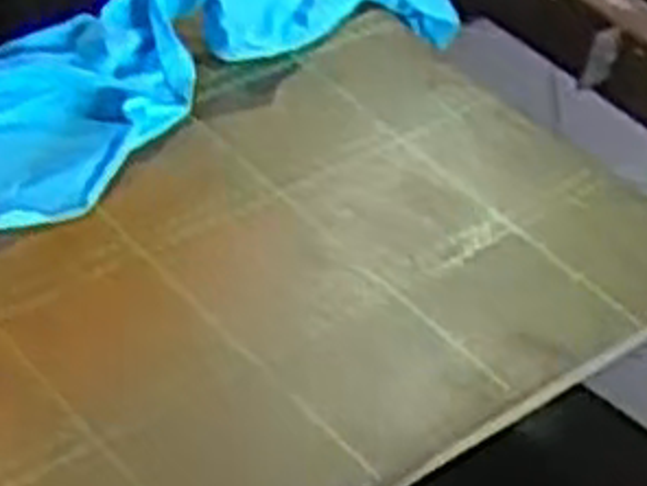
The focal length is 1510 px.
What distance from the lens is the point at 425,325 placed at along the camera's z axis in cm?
83.8

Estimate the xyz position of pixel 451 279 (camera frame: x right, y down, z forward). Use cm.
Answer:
(7.2, 2.0, 86.0)

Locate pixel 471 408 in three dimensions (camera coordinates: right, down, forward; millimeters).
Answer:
(77, 86, 796)

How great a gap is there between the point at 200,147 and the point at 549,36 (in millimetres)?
293

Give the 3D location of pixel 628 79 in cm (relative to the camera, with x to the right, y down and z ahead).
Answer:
(20.3, -10.8, 102.7)

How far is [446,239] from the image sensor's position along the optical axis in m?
0.895

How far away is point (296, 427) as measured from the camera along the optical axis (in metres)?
0.770

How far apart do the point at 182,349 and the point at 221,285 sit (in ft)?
0.171

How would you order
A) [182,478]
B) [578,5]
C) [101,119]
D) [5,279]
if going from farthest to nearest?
[578,5] > [101,119] > [5,279] > [182,478]

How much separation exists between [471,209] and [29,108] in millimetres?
274

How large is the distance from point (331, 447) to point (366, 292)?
11.8cm

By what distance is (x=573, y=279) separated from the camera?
34.79 inches

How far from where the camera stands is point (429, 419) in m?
0.786

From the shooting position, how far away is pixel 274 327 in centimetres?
82.2

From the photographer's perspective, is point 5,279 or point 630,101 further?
point 630,101

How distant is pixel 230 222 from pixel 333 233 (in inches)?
2.37

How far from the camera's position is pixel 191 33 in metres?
0.977

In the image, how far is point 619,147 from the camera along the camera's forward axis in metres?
1.056

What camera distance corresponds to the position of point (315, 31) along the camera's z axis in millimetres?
1010

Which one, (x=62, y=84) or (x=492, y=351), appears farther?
(x=62, y=84)

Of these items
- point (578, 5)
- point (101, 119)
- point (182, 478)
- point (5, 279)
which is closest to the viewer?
point (182, 478)

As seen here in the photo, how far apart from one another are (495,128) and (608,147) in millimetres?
117

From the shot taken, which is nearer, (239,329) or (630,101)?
(239,329)
